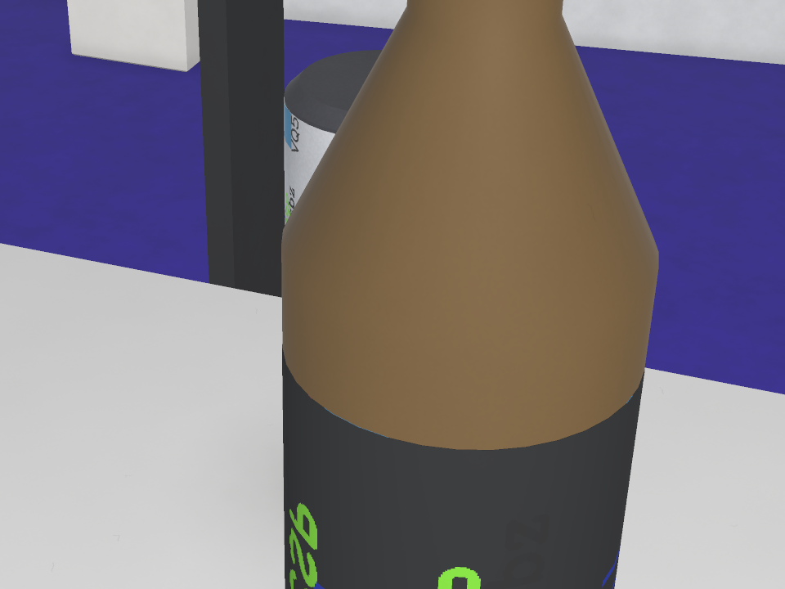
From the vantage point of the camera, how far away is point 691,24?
9.558 ft

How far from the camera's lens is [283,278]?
26.2 centimetres

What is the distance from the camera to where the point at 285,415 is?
0.900ft

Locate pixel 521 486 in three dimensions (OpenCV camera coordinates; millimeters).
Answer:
(22, 33, 251)

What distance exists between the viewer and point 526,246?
0.770ft

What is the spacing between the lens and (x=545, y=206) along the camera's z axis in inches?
9.27

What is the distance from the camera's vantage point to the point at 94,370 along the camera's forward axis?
19.66 inches

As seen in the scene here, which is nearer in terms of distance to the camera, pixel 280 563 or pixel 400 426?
pixel 400 426

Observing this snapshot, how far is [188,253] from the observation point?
2174mm

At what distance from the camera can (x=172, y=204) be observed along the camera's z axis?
2.309m

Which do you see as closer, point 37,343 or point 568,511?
point 568,511

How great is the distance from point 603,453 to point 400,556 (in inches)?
1.61

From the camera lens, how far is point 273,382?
49.6 centimetres

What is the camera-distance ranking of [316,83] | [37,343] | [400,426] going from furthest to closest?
1. [37,343]
2. [316,83]
3. [400,426]

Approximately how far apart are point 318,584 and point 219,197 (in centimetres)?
124.9

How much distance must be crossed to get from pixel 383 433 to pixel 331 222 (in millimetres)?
37

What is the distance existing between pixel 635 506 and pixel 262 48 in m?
1.131

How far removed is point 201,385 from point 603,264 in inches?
10.75

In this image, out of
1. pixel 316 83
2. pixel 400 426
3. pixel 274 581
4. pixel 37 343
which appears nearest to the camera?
pixel 400 426

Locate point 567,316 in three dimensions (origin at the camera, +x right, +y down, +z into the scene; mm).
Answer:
(29, 4, 238)

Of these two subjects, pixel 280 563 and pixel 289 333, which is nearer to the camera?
pixel 289 333

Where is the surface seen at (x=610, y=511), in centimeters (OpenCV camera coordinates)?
(4.1, 4.1, 27.1)

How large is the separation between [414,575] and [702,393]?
10.15 inches
